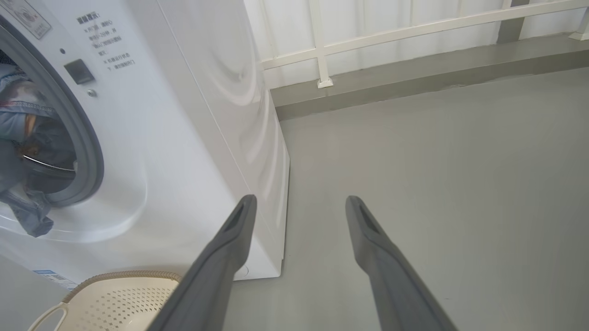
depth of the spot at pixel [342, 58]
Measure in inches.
44.9in

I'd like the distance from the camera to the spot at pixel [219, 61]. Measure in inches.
13.3in

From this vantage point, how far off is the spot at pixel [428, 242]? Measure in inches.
19.3in

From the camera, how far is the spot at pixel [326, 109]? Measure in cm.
106.0cm

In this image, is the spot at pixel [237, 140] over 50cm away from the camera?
Nope

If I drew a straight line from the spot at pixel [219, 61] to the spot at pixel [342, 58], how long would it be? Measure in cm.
99.2cm

